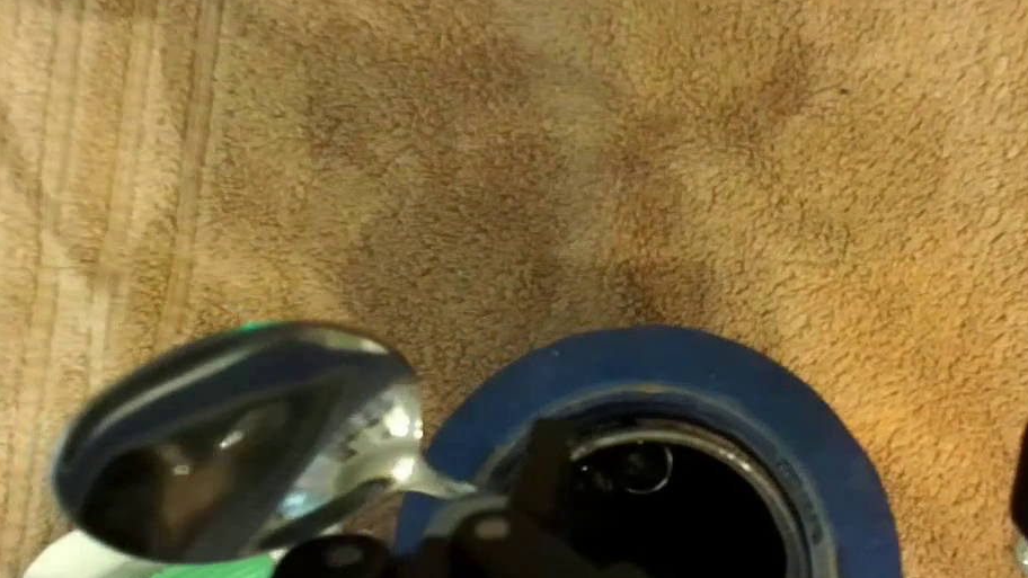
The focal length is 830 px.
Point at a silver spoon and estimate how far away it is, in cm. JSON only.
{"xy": [254, 434], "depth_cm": 11.3}
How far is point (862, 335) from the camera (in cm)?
27.4
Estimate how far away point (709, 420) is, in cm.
18.7
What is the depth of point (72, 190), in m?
0.25
